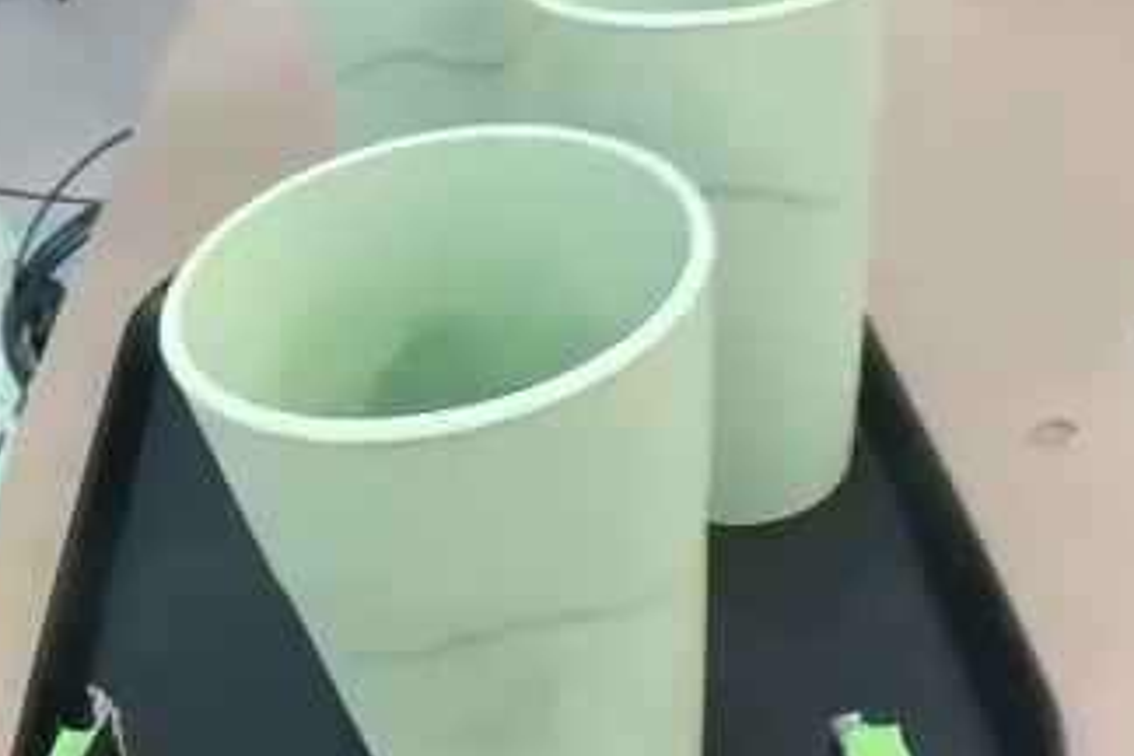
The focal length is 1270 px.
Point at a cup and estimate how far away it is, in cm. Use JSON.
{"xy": [435, 351], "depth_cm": 25.0}
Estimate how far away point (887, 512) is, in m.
0.347
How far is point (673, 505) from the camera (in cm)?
19.2
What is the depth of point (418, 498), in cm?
17.1
